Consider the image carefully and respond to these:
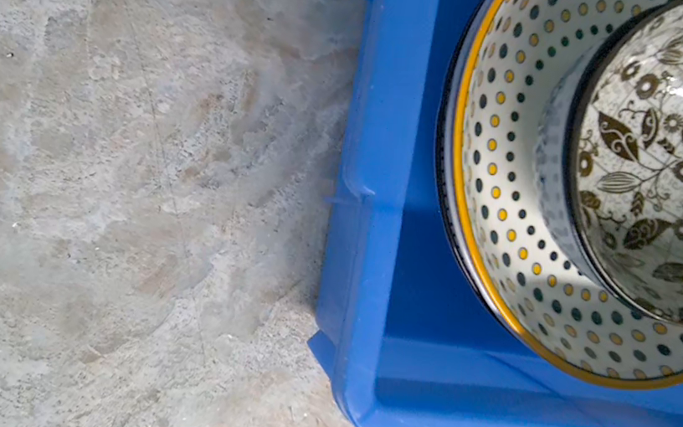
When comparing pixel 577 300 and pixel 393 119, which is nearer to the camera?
pixel 393 119

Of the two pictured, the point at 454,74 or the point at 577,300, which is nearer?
the point at 454,74

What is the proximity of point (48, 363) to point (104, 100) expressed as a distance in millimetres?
116

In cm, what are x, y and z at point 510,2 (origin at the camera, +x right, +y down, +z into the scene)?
(7.1, -8.5, 24.5)

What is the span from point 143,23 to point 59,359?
0.15m

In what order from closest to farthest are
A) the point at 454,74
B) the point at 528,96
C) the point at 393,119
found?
the point at 393,119, the point at 454,74, the point at 528,96

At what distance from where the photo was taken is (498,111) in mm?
267

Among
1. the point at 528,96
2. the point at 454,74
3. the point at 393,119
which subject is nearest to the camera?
the point at 393,119

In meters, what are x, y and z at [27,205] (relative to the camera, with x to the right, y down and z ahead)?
(-0.143, -0.004, 0.245)

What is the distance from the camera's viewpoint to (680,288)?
0.24m

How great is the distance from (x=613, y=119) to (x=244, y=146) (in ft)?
0.55

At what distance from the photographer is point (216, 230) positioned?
0.892 feet

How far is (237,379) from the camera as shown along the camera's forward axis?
28.0 cm

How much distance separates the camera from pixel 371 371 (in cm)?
19.4

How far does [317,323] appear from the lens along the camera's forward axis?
10.99 inches

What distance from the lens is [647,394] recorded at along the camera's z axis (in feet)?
0.92

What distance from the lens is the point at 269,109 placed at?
0.28 metres

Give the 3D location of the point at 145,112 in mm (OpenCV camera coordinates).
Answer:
(-93, -45, 258)

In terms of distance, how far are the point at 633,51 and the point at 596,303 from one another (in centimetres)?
11.8

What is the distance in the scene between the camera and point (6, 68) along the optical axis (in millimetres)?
239

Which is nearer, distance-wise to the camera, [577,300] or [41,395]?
[41,395]

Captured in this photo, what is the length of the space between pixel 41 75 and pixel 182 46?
64mm

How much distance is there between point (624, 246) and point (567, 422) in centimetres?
8.0
